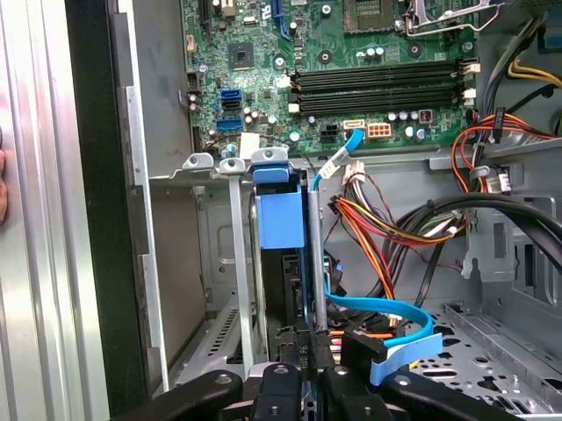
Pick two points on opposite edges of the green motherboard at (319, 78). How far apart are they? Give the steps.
Actual size ≈ 24.1 cm
Endpoints: (187, 78), (472, 78)
Apparent size = 472 − 187 = 285 px
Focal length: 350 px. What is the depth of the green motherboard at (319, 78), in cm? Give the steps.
Depth = focal length × actual size ÷ apparent size = 350 × 24.1 ÷ 285 = 29.6 cm
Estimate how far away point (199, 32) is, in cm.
30.4
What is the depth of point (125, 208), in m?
0.155
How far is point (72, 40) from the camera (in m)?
0.151
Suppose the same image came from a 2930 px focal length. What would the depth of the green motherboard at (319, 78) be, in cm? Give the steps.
Depth = focal length × actual size ÷ apparent size = 2930 × 24.1 ÷ 285 = 247.8 cm
